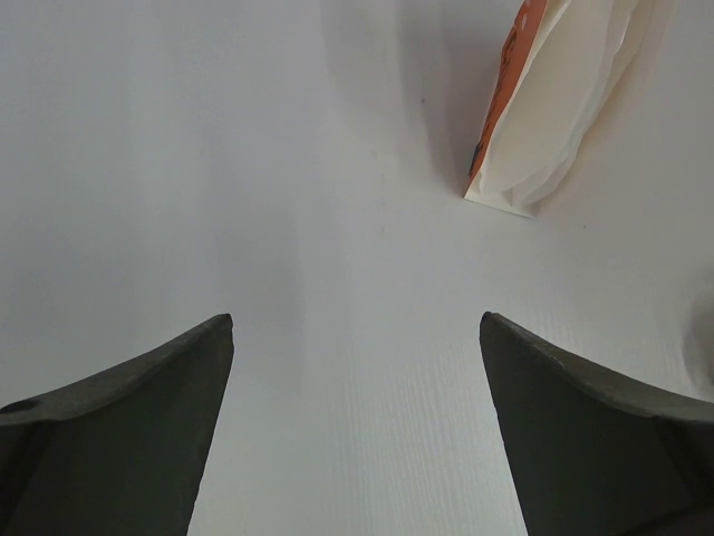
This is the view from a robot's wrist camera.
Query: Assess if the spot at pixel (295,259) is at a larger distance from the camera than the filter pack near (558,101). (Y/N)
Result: Y
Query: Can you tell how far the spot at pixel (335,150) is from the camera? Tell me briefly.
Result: 12.4 inches, roughly.
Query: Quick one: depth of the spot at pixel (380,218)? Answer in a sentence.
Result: The spot at pixel (380,218) sits about 12.2 inches away.
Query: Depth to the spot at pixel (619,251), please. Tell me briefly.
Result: About 12.3 inches.
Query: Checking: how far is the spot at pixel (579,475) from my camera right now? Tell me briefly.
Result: Approximately 3.3 inches.
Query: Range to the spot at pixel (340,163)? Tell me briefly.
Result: Roughly 12.3 inches from the viewpoint.
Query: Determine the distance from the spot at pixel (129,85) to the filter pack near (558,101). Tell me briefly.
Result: Around 11.5 inches, point to point.
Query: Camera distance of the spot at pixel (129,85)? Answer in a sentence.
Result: I'd say 12.4 inches.
